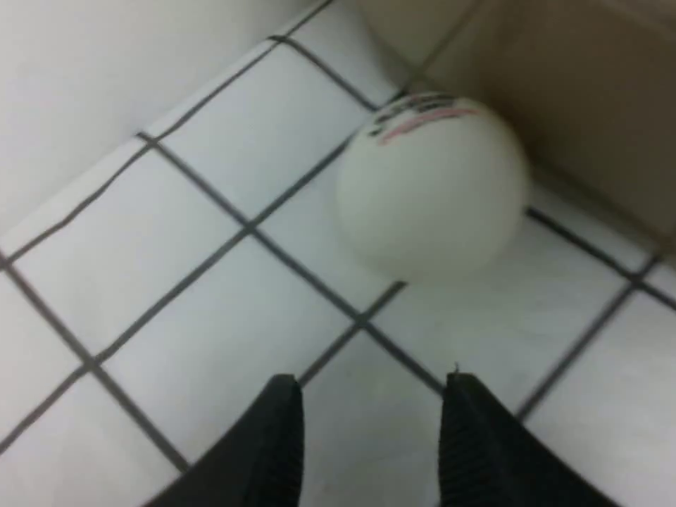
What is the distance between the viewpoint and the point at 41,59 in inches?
5.80

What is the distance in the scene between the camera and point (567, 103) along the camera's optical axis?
4.56 inches

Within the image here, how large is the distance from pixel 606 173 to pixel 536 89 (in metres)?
0.02

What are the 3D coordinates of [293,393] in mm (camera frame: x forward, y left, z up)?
(106, 7, -23)

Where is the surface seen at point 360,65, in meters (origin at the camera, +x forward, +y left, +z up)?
(0.184, -0.006, 0.054)

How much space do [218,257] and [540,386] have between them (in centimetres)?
8.2

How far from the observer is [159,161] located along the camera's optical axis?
17.7cm

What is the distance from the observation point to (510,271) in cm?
14.7

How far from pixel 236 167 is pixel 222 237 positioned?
22 mm

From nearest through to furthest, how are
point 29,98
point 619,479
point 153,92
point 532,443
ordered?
point 532,443 → point 619,479 → point 29,98 → point 153,92

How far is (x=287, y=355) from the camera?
0.14 m

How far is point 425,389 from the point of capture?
0.14 meters

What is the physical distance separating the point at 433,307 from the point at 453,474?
48mm

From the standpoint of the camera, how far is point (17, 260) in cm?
16.8

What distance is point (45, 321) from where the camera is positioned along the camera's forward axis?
0.16 metres

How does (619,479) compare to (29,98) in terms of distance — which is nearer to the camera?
(619,479)

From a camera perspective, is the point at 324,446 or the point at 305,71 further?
the point at 305,71

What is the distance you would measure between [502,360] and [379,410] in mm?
29

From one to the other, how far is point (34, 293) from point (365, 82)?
0.10 metres

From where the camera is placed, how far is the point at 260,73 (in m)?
0.19

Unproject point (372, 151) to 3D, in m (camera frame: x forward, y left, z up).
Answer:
(0.128, -0.007, 0.021)

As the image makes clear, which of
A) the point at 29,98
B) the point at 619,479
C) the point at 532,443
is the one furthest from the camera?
the point at 29,98

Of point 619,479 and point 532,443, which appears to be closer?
point 532,443
